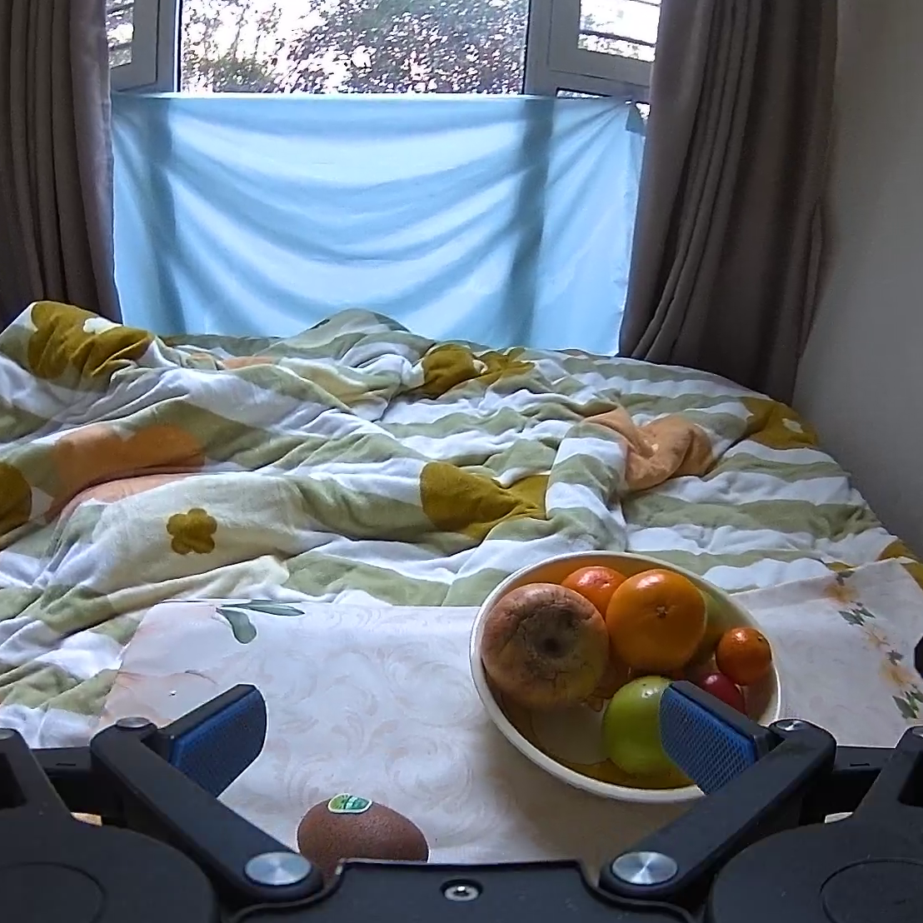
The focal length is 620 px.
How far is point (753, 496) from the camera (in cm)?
90.1
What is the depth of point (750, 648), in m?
0.346
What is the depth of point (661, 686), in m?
0.307
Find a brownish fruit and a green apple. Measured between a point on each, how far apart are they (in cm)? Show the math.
Brownish fruit: at (541, 637), depth ≈ 32.2 cm
Green apple: at (629, 728), depth ≈ 30.4 cm
Difference in the image plane ≈ 6.4 cm
Depth difference = 32.2 - 30.4 = 1.8 cm
Straight-line distance = sqrt(difference in the image plane^2 + depth difference^2) = sqrt(6.4^2 + 1.8^2) = 6.6 cm
